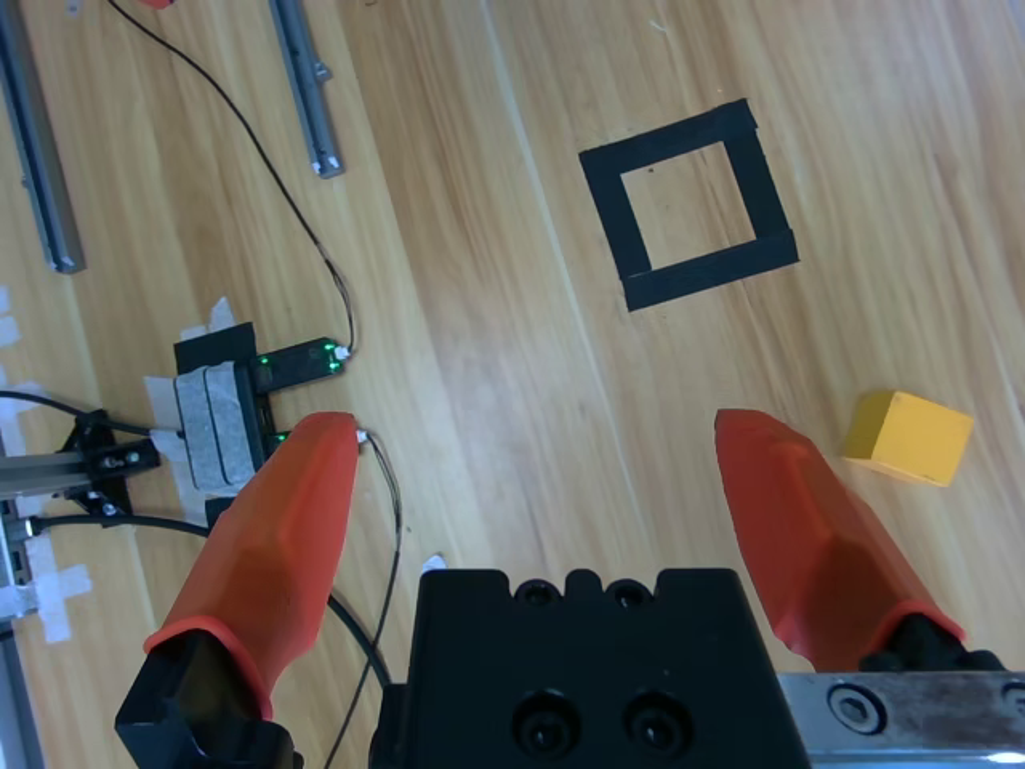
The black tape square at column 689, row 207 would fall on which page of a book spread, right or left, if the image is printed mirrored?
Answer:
left
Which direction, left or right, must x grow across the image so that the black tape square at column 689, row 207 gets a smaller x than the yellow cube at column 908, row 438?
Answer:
right
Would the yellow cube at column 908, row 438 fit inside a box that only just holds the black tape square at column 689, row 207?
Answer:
yes
